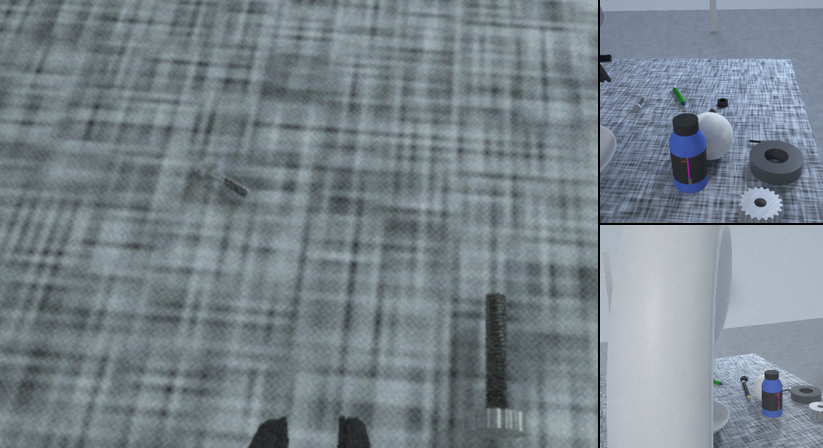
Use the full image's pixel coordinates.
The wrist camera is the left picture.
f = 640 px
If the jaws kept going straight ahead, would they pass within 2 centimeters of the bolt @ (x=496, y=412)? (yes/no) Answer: No
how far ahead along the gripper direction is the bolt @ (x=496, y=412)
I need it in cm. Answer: Around 4.3 centimeters
